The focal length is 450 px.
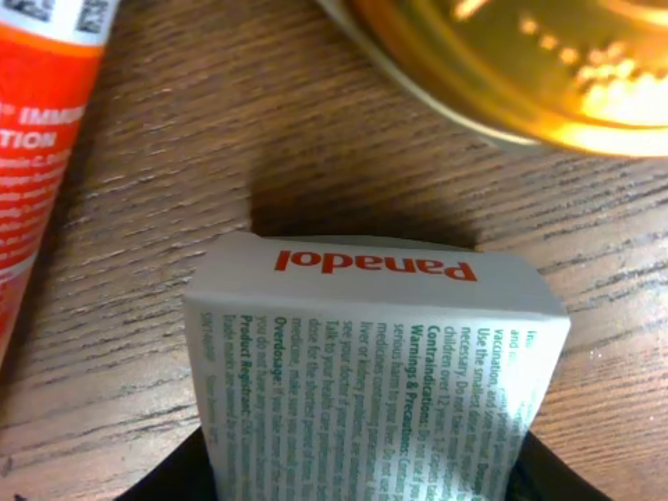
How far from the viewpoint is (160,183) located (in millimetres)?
84

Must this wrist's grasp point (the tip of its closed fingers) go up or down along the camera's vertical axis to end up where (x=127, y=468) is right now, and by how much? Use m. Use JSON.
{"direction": "down", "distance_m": 0.018}

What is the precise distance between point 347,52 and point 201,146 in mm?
30

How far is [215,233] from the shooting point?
0.283 ft

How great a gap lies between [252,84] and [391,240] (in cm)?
3.6

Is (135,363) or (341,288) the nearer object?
(341,288)

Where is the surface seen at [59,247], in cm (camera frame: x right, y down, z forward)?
(-5.1, -0.1, 8.8)

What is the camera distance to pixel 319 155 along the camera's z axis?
0.261 ft

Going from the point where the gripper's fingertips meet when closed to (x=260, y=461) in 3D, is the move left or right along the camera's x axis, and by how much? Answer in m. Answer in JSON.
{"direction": "left", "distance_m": 0.016}

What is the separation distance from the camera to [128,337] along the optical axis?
0.316ft

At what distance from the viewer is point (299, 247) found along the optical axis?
0.075 m

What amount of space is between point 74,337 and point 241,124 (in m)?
0.058

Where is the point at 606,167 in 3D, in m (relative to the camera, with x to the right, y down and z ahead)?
(0.049, -0.015, 0.078)

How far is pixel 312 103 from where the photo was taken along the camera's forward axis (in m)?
0.077

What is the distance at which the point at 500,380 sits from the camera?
0.195ft

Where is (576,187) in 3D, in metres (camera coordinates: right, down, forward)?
(0.045, -0.012, 0.080)

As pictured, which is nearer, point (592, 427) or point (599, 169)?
point (599, 169)

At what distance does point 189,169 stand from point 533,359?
64mm

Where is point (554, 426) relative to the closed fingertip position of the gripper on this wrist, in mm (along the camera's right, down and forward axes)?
(45, 7, 5)

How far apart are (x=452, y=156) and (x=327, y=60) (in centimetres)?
2.7

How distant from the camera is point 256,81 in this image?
0.076 metres

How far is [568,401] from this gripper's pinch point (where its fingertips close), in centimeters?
4.7

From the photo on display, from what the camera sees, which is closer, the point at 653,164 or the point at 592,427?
the point at 653,164

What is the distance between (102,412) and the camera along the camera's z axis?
10.4 cm
